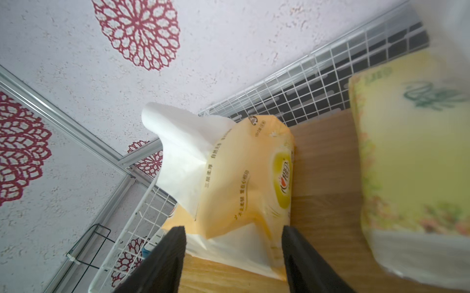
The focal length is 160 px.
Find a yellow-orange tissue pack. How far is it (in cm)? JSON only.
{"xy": [226, 174], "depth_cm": 12.1}
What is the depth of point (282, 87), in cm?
33.0
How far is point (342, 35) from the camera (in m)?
0.29
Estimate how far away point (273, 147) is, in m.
0.14
